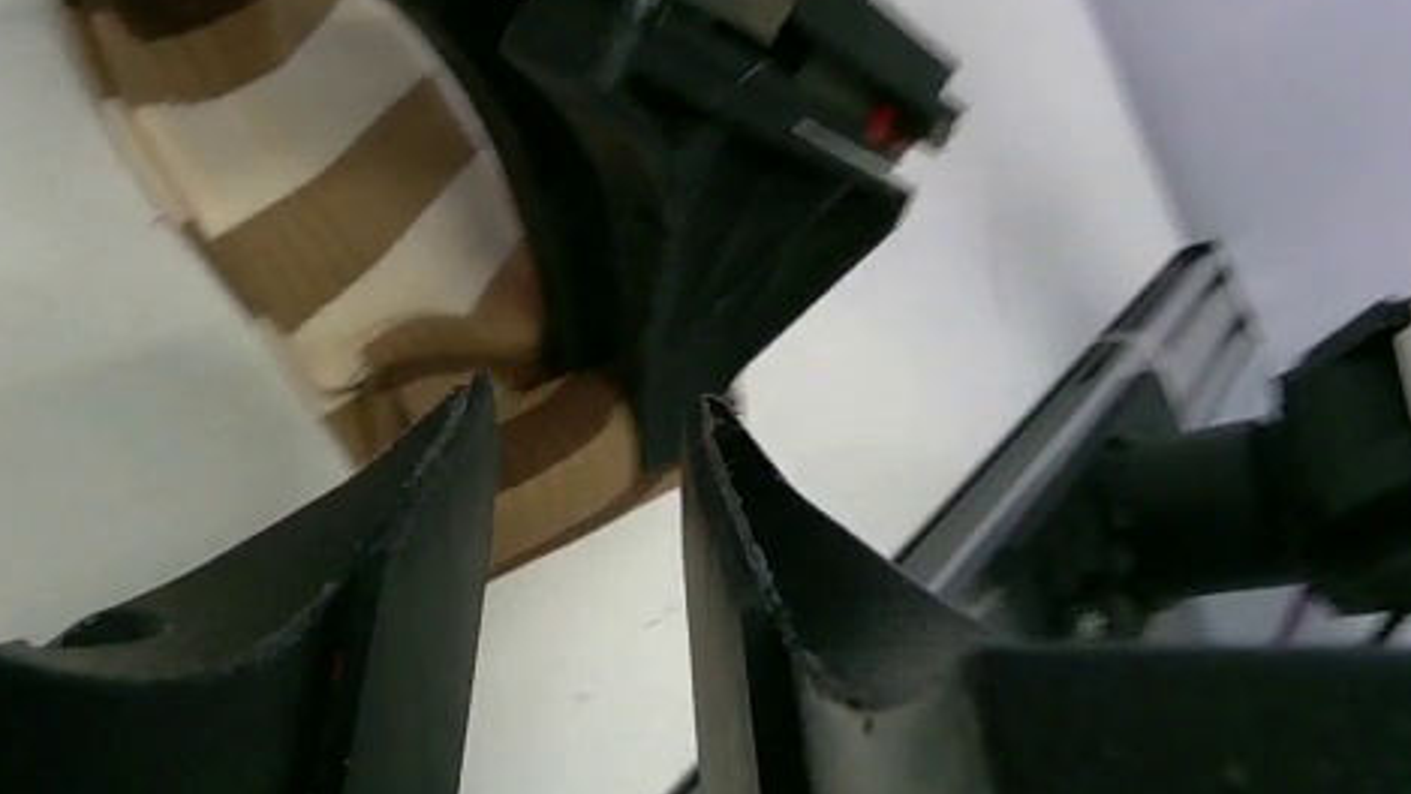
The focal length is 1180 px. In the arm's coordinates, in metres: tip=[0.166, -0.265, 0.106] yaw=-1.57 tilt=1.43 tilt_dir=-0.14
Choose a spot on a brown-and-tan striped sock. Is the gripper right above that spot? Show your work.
Brown-and-tan striped sock: pixel (293, 127)
Going straight down, the gripper lands at: (209, 549)
Gap right in the picture ≈ -0.003 m
Gap up in the picture ≈ 0.085 m
Picture right, in the arm's axes = (cos(yaw), sin(yaw)) = (cos(-1.57), sin(-1.57)) = (0.001, -1.000)
Picture up, in the arm's axes = (-sin(yaw), cos(yaw)) = (1.000, 0.001)
Move = gap right × picture right + gap up × picture up = -0.003 × (0.001, -1.000) + 0.085 × (1.000, 0.001) = (0.085, 0.003) m
New position = tip + move = (0.166, -0.265) + (0.085, 0.003) = (0.251, -0.262) m
Length of the move = √(0.085² + 0.003²) = 0.085 m
Lined up (within 0.02 m)? 0.085 ≥ 0.02, so no
